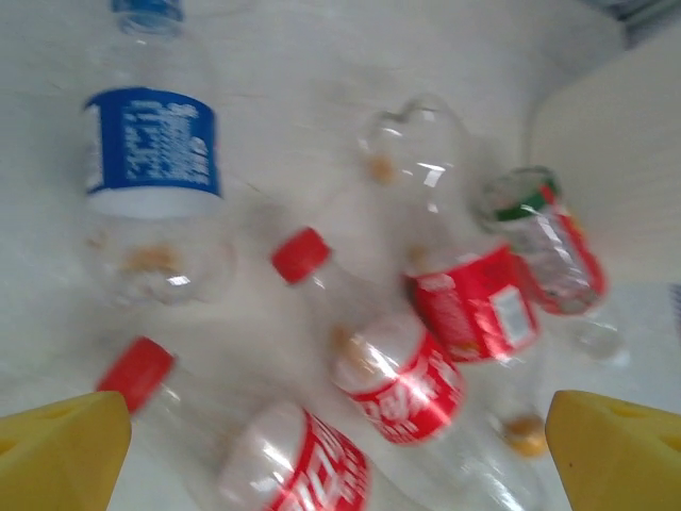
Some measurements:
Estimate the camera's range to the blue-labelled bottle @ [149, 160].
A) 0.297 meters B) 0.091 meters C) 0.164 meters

C

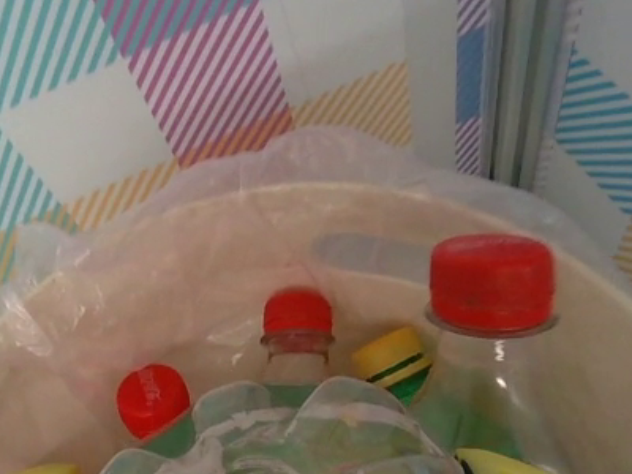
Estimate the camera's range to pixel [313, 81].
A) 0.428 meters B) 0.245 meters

A

